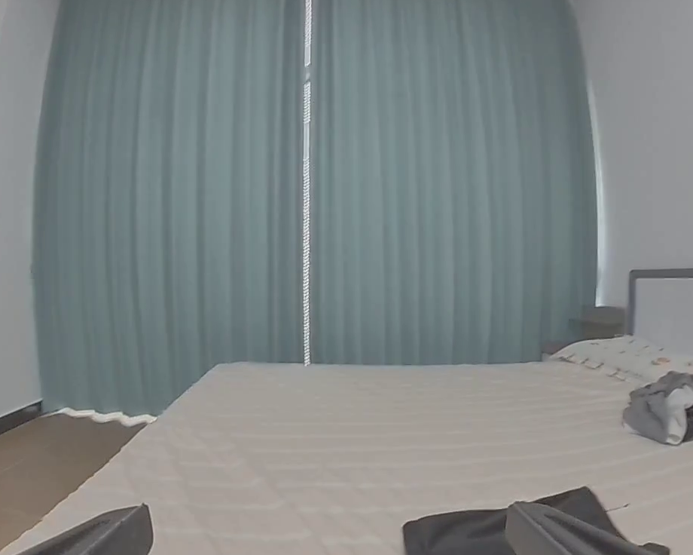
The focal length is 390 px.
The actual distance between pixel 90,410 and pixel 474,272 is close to 233.3 cm.
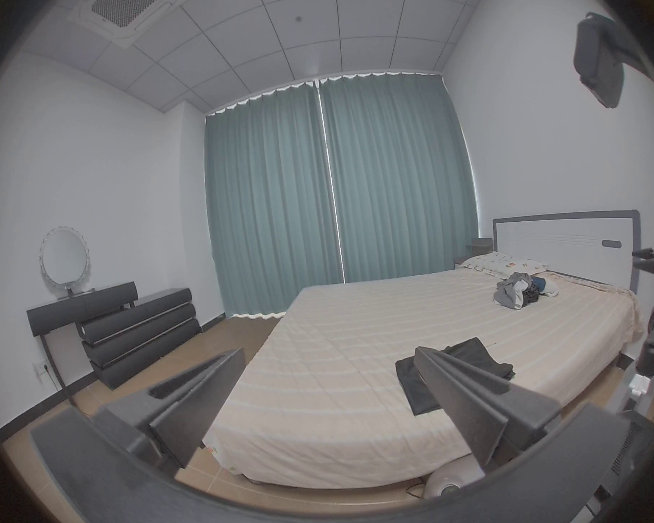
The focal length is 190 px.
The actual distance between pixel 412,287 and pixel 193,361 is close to 190.5 cm.
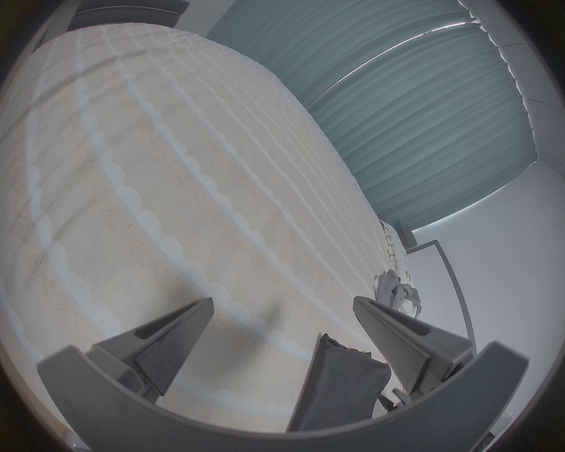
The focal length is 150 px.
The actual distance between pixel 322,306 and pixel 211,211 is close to 21.0 cm.
